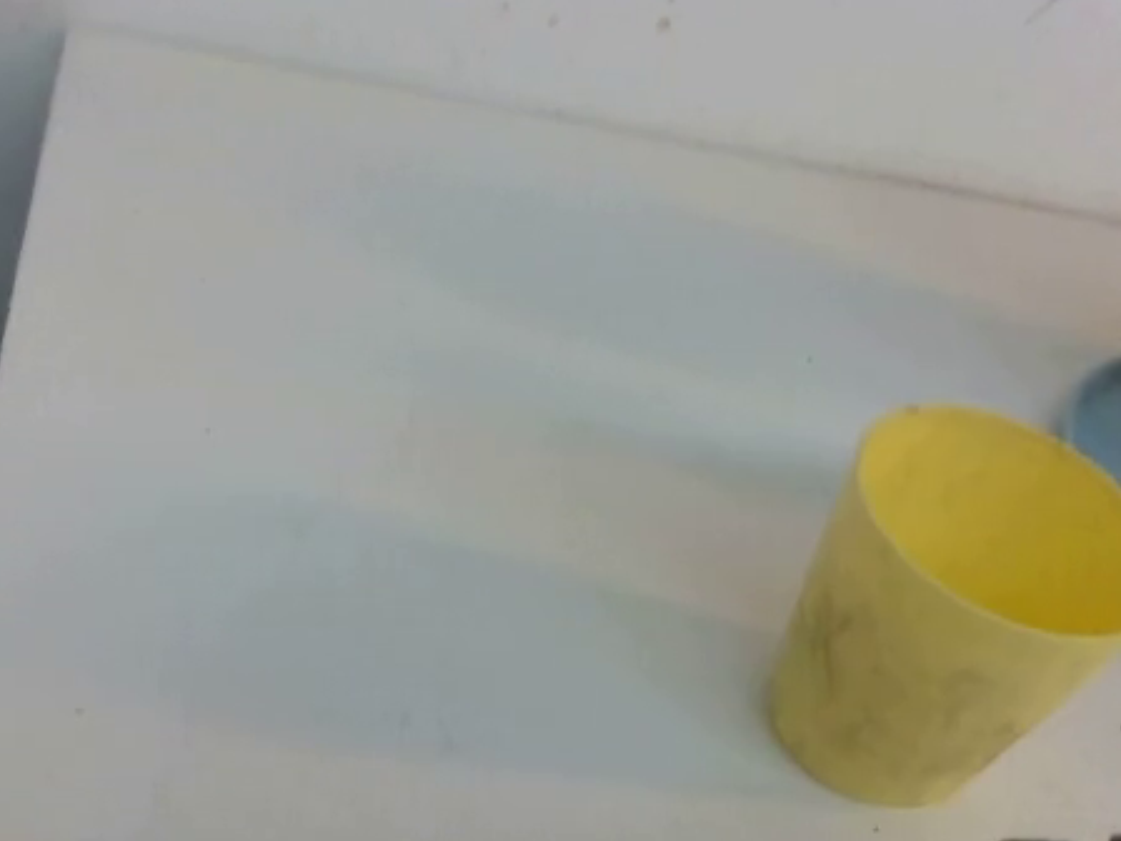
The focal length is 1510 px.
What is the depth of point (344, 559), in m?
0.41
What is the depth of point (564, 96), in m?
0.58
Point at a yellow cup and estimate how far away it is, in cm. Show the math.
Pixel: (984, 566)
Endpoints: (892, 805), (1048, 437)
Apparent size = √((1048 - 892)² + (805 - 437)²) = 400 px
Real size ≈ 10.2 cm
Distance = focal length · real size / apparent size = 1510 · 10.2 / 400 = 38.5 cm
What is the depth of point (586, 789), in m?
0.38
